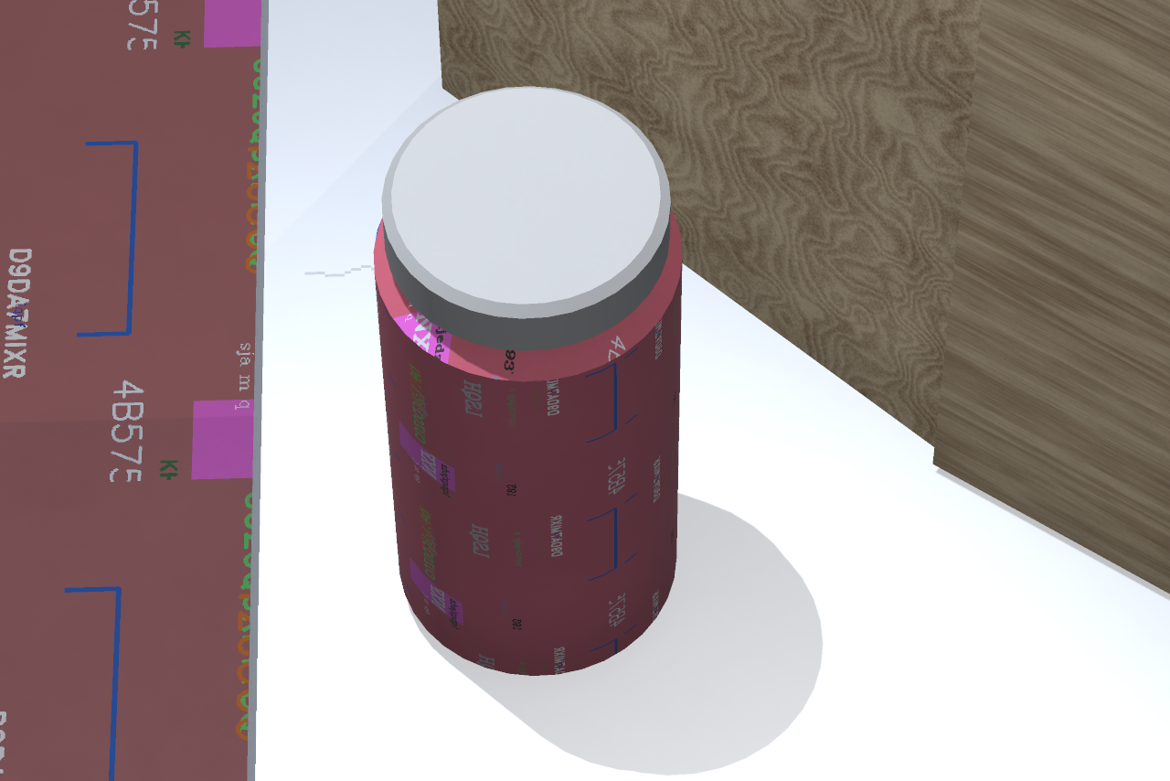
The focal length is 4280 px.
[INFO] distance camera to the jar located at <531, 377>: 84.0 centimeters
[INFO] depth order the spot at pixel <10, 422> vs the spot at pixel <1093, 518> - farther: the spot at pixel <10, 422>
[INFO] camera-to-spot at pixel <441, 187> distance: 84.2 centimeters
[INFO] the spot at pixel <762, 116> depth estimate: 93.3 centimeters
